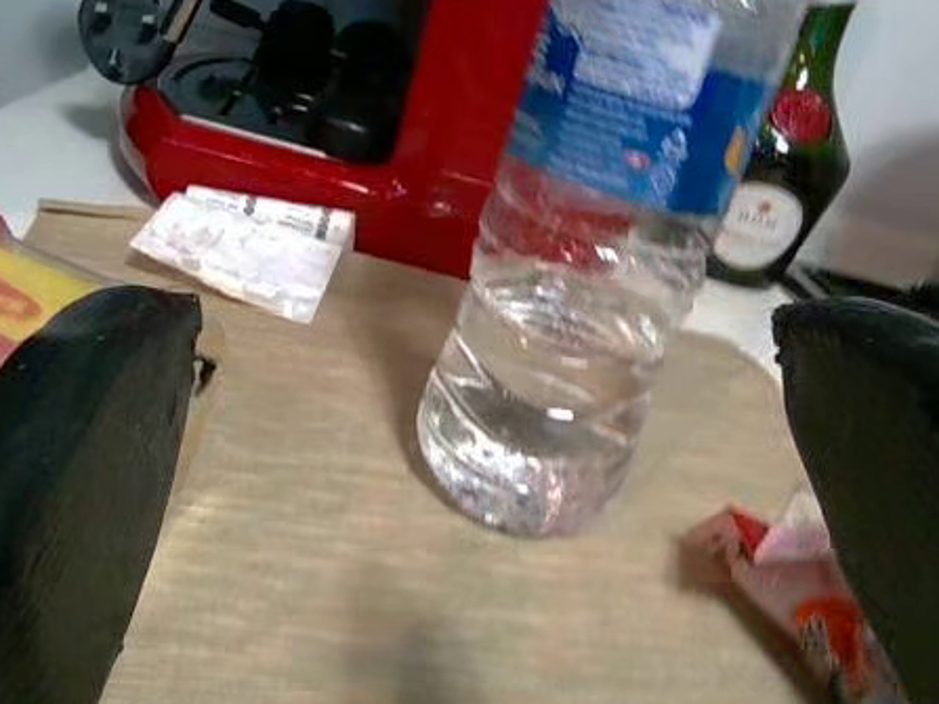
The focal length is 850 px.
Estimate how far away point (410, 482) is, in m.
0.25
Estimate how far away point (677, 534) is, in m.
0.27
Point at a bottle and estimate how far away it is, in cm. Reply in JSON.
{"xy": [675, 3], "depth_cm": 19.0}
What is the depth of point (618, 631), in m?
0.22
